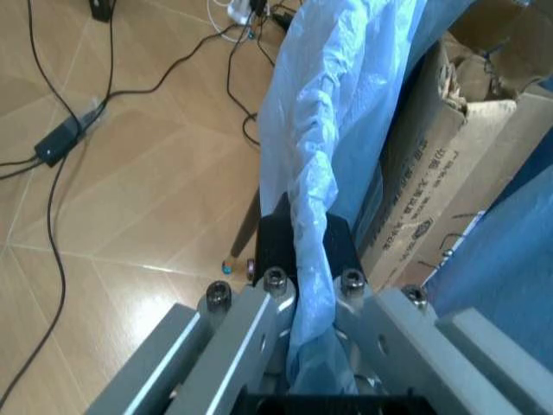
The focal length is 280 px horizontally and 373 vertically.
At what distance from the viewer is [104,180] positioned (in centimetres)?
83.9

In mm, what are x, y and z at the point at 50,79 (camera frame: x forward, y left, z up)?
(883, 723, 317)

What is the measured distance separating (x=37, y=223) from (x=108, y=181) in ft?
0.629

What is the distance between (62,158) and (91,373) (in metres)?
0.473

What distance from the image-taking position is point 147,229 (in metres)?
0.833

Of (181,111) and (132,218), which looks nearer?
(132,218)

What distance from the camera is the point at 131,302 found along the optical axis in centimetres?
76.4

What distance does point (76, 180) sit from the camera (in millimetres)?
815

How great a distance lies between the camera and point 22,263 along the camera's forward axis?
2.358ft

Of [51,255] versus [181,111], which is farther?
[181,111]

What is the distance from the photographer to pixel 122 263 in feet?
2.579

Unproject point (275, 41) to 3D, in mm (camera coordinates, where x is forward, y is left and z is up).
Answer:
(1220, 5, 554)

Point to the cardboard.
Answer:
(431, 173)

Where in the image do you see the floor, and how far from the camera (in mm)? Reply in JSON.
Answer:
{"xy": [95, 190], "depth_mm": 822}

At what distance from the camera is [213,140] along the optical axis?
986 mm

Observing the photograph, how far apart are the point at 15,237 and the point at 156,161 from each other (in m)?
0.388

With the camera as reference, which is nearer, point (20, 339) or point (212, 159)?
point (20, 339)

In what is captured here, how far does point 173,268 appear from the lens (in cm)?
82.2

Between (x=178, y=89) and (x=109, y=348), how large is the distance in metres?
0.666
